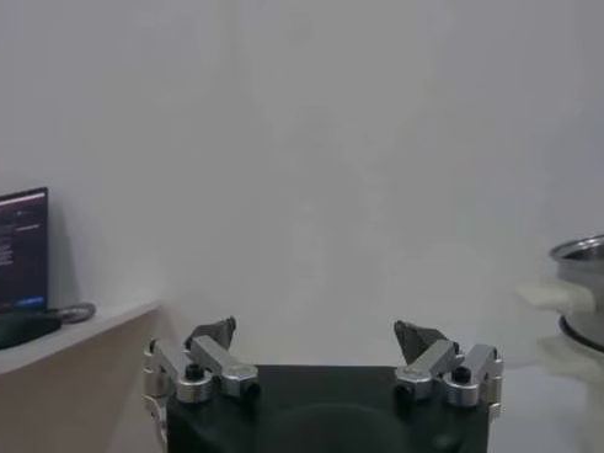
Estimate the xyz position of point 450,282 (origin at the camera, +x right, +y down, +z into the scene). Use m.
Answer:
(0.252, 0.095, 0.686)

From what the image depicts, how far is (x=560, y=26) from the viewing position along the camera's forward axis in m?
0.656

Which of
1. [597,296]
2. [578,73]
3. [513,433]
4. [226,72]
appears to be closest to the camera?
[597,296]

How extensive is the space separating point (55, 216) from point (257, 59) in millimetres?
523

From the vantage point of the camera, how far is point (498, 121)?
2.203 ft

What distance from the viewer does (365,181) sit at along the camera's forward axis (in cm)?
71.2

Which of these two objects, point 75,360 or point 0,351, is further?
point 75,360

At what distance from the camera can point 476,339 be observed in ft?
2.226

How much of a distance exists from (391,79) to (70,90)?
25.32 inches

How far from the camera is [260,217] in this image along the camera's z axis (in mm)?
748

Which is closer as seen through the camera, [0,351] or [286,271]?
[0,351]

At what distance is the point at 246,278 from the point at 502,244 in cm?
44.8

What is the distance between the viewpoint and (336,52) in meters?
0.724

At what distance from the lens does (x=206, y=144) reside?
2.522ft

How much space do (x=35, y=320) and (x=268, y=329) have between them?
1.211 ft

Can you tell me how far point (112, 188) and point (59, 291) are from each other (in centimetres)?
24.4

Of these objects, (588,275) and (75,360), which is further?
(75,360)

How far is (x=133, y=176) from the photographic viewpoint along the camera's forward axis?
2.622ft

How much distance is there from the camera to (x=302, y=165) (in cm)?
73.3

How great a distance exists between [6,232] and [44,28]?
429 millimetres

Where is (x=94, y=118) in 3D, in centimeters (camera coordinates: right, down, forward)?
(-42.1, -21.8, 81.7)

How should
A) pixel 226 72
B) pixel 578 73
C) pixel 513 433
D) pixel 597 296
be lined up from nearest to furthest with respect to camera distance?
pixel 597 296
pixel 513 433
pixel 578 73
pixel 226 72

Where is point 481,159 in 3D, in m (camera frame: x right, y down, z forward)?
(0.298, -0.111, 0.676)
